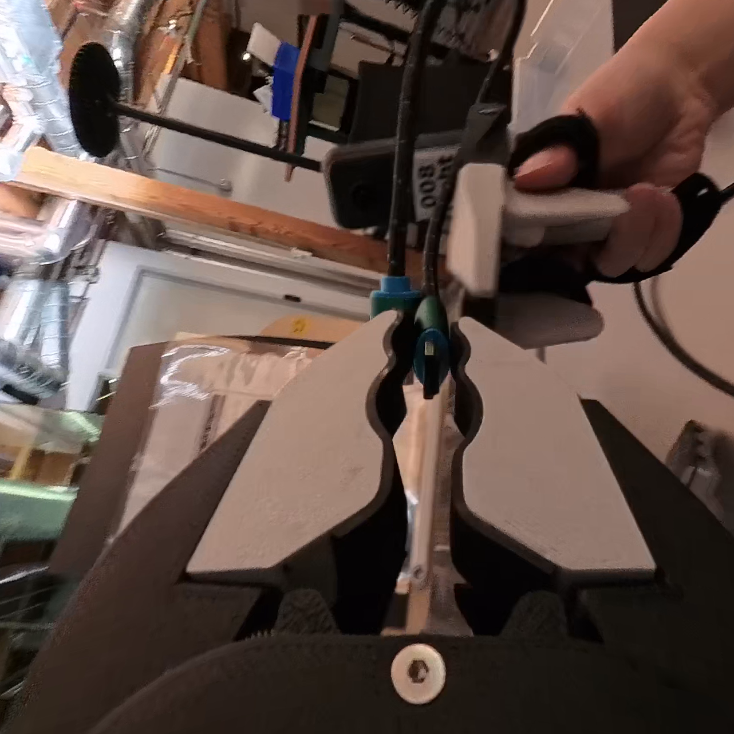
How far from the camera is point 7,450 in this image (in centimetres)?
386.2

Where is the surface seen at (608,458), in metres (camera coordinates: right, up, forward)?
(0.043, -0.016, 0.076)

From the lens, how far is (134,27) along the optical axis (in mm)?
3919

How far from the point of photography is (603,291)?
1.479ft

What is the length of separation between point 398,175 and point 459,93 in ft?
3.919

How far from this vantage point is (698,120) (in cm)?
19.0

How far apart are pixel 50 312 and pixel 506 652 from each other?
4.108 metres

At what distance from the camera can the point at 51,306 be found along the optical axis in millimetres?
3558

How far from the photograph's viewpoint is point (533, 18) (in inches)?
33.46

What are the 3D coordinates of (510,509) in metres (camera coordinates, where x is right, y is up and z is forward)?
(0.023, -0.022, 0.070)

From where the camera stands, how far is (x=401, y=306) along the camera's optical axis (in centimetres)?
13.8

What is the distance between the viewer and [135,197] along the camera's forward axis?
305.2 centimetres

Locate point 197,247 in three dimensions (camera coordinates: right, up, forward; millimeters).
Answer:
(-1657, 1240, 5010)

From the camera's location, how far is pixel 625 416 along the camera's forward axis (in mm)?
387
